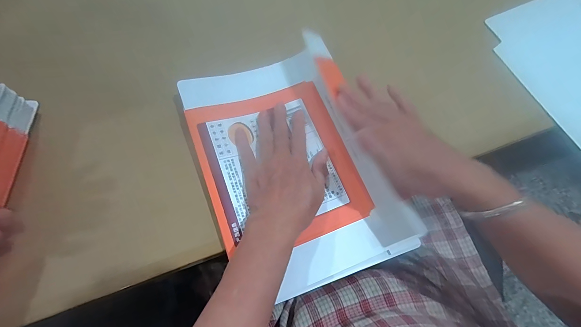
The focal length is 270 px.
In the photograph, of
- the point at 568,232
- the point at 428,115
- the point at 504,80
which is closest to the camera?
the point at 568,232

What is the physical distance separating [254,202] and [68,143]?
265mm

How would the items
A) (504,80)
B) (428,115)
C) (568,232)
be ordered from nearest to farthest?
(568,232) → (504,80) → (428,115)

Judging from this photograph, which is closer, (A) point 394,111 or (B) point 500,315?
(A) point 394,111

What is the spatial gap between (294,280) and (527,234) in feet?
0.766

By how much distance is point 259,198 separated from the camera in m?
0.303

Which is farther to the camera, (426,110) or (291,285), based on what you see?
(426,110)

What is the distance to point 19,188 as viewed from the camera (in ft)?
1.090

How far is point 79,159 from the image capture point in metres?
0.352

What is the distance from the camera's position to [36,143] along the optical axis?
35.3 centimetres

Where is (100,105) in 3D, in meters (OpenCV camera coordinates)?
(-0.270, -0.083, 0.388)

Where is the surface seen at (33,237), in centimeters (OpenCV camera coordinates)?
(-29.8, 8.6, 31.6)

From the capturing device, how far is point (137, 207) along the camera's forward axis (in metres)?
0.337

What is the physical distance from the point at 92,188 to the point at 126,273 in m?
0.117

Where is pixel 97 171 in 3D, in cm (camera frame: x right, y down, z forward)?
(-24.7, 1.0, 34.8)

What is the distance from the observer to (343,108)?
1.057ft

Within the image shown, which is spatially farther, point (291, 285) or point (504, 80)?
point (504, 80)

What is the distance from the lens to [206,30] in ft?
2.034

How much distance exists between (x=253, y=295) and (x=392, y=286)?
234 millimetres

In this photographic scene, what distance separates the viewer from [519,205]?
25.8 centimetres

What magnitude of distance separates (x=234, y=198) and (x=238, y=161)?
0.048 metres

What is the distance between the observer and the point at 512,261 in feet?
0.936

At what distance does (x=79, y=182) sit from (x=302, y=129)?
0.946 feet
